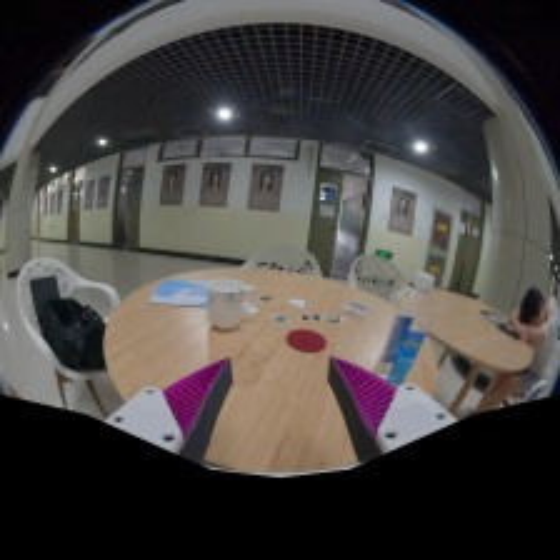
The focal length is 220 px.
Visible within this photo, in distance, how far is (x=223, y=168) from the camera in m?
3.77

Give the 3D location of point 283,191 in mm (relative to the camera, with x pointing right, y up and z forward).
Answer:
(64, 1646, 3877)

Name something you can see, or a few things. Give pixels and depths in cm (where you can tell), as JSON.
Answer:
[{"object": "round light-wood table", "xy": [263, 431], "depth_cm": 23.4}, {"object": "dark bag", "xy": [66, 331]}, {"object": "pale blue upright container", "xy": [401, 346], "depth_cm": 29.4}, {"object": "seated person", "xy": [528, 321]}, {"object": "white cylindrical cup", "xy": [228, 306], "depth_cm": 46.1}]

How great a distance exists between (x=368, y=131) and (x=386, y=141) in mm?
433

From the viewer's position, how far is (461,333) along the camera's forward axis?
540 mm

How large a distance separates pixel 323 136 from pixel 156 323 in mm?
4073

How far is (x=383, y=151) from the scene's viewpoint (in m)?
3.34

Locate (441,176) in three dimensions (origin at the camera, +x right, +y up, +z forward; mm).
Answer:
(3614, 2311, 3448)

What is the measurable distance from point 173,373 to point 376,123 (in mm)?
3693

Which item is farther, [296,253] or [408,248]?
[408,248]

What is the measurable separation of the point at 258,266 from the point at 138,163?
4552 millimetres

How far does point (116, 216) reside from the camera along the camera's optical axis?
401.9 centimetres

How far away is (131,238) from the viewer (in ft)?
13.66

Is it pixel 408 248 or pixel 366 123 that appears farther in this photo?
pixel 408 248

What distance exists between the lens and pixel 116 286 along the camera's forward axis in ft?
7.97

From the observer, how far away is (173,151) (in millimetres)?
3645

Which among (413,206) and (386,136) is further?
(413,206)

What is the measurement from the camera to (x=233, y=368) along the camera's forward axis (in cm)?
35.5
